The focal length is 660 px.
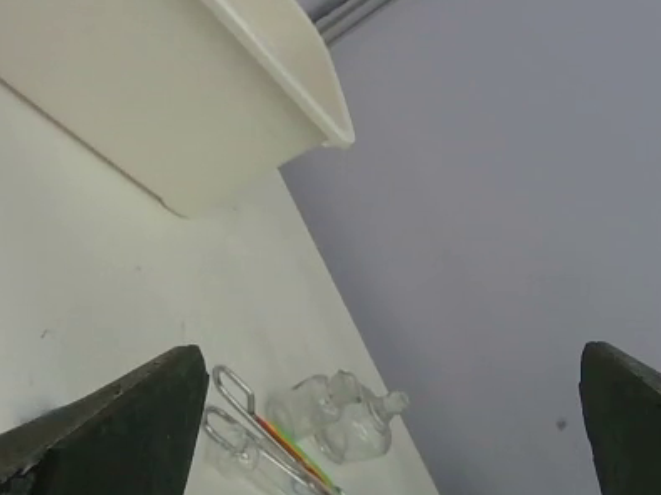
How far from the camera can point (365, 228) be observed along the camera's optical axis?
37.55 inches

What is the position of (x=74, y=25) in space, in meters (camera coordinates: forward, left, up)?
(0.491, 0.182, 0.158)

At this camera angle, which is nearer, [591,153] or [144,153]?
[144,153]

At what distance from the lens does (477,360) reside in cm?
86.8

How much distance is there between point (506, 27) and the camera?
0.891 metres

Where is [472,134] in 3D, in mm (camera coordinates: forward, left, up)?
(899, -198, 157)

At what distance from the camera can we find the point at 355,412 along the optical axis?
58.4 cm

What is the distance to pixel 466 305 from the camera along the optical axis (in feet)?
2.892

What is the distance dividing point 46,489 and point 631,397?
3.65 inches

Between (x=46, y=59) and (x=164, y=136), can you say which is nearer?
(x=46, y=59)

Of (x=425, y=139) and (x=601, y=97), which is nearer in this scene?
(x=601, y=97)

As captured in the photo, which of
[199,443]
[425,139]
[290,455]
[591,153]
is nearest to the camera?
[199,443]

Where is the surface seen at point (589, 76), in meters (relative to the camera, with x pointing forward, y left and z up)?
(0.834, -0.340, 0.226)

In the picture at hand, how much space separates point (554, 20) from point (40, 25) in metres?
0.645

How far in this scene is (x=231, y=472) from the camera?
490 millimetres

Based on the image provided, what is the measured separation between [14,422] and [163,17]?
0.293 metres

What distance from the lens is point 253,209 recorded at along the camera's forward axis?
77.8cm

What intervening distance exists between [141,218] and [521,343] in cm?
51.7

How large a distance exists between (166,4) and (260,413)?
330 millimetres

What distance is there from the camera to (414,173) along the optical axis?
93.1cm

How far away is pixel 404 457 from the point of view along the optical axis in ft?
2.513

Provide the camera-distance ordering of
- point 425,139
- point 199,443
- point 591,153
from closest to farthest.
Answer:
point 199,443
point 591,153
point 425,139

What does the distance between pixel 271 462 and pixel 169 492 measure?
1.399 feet
